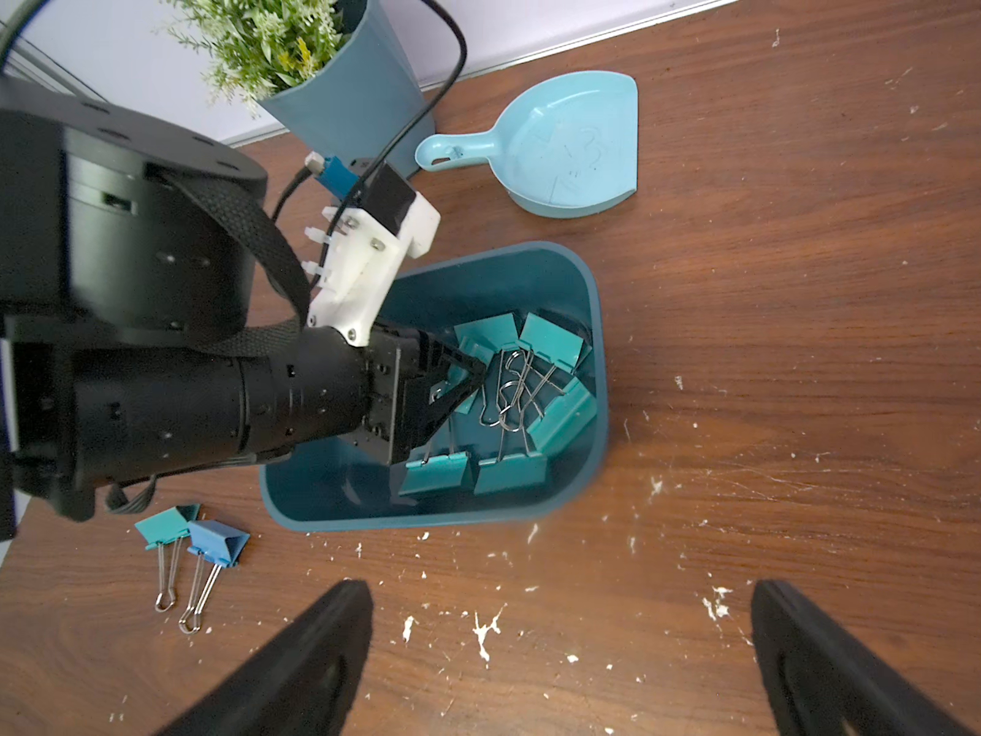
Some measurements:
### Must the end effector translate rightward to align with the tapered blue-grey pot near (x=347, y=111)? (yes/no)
no

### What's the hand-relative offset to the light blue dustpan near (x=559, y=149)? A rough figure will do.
Go 2 cm right, 9 cm up and 37 cm forward.

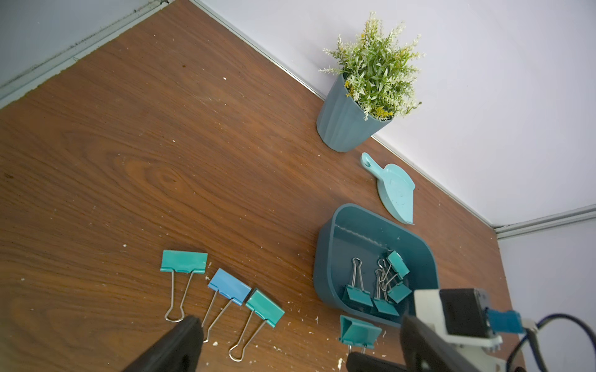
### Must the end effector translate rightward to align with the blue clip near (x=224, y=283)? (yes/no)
no

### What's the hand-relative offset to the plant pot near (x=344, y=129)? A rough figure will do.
Go 10 cm right, 1 cm up and 38 cm forward.

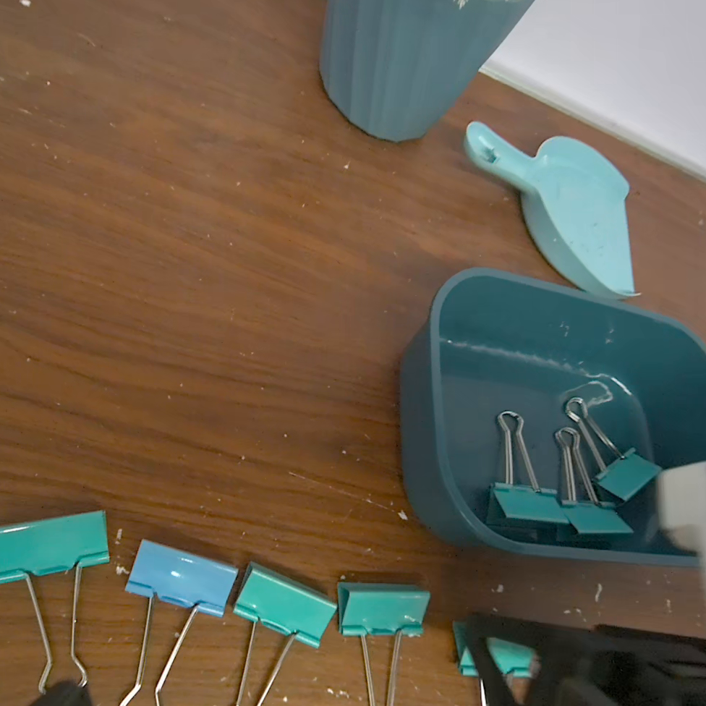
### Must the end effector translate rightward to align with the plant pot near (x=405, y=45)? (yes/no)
yes

